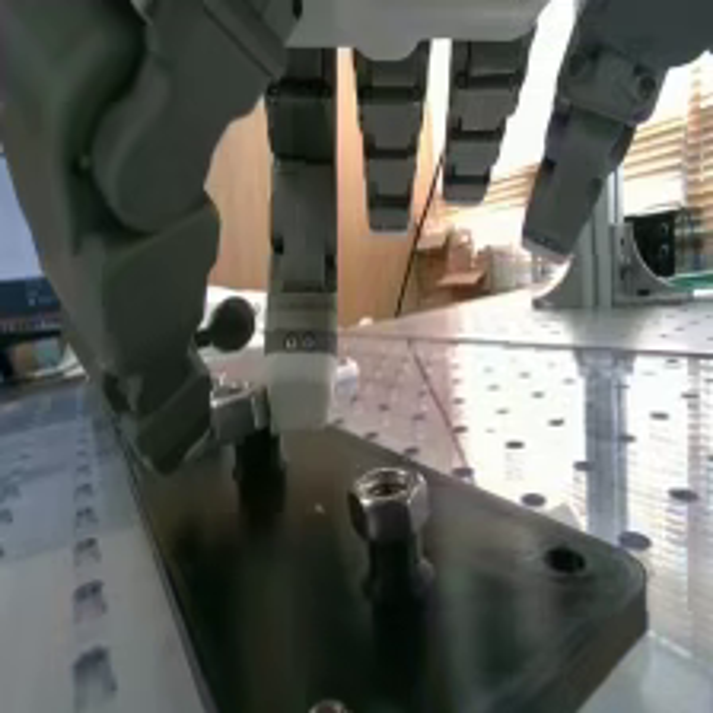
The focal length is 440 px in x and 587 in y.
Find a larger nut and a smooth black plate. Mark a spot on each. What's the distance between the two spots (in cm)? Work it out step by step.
Larger nut: at (383, 504), depth ≈ 7.2 cm
Smooth black plate: at (275, 609), depth ≈ 7.7 cm
Gap across the image ≈ 2.5 cm
Depth gap = 7.7 - 7.2 = 0.5 cm
Straight-line distance = √(gap across the image² + depth gap²) = √(2.5² + 0.5²) = 2.5 cm
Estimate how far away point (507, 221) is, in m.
2.92
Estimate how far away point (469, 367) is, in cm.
26.3
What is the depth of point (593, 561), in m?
0.08
